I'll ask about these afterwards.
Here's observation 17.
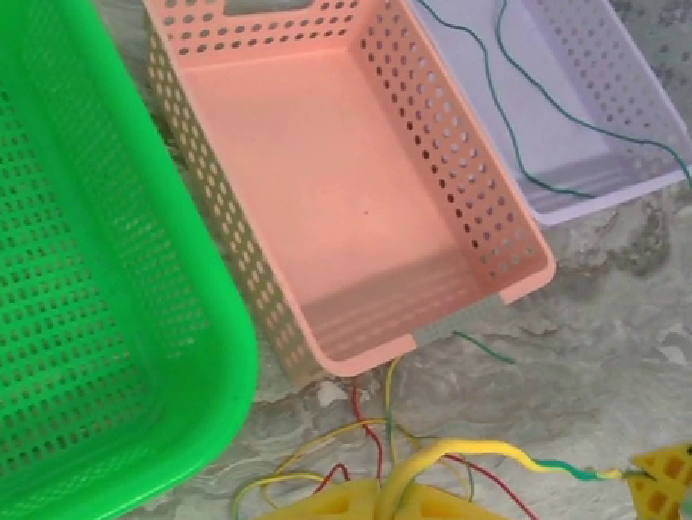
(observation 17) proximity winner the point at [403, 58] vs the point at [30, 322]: the point at [30, 322]
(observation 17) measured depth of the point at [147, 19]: 40.5 cm
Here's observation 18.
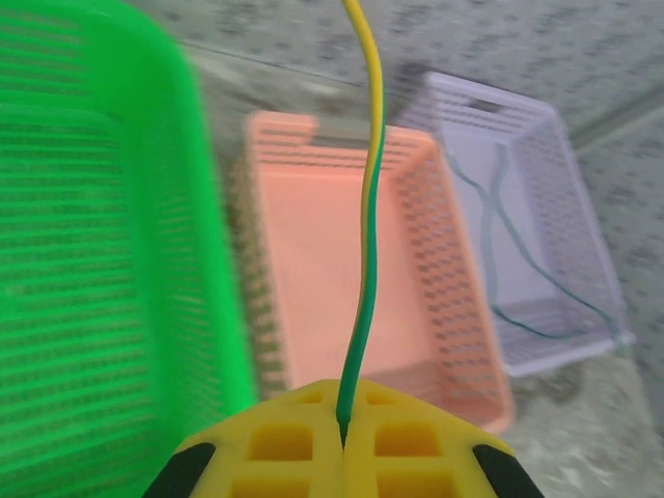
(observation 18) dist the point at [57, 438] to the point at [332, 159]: 31.7 cm
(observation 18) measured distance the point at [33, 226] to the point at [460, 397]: 40.2 cm
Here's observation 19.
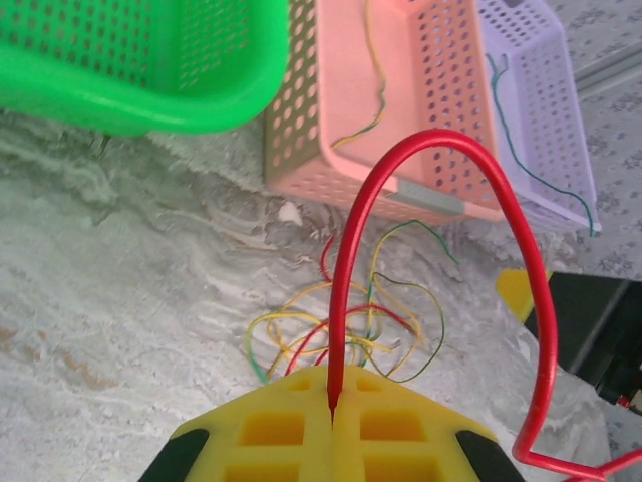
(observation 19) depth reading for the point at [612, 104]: 73.3 cm
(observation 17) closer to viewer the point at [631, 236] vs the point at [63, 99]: the point at [63, 99]
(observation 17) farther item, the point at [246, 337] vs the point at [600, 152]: the point at [600, 152]
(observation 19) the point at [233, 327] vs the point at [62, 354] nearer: the point at [62, 354]
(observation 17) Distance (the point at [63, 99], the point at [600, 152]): 52.2 cm
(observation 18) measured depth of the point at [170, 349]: 30.3 cm
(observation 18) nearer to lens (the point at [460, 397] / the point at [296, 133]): the point at [296, 133]
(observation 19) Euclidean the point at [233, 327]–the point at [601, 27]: 78.5 cm
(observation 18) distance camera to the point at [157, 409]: 29.8 cm
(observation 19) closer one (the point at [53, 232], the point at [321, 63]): the point at [53, 232]
